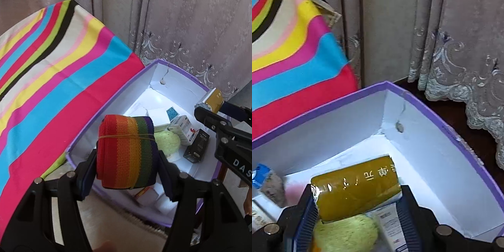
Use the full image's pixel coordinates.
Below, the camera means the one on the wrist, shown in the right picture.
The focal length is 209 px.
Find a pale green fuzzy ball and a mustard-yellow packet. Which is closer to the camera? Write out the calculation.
Pale green fuzzy ball: pixel (346, 234), depth ≈ 22.5 cm
Mustard-yellow packet: pixel (356, 187), depth ≈ 10.2 cm
Compare the depths: 10.2 < 22.5
Closer: mustard-yellow packet
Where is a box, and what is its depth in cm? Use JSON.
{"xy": [461, 145], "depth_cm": 21.6}
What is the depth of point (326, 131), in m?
0.29
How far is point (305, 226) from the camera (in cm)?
8.4
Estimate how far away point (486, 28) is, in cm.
61.3
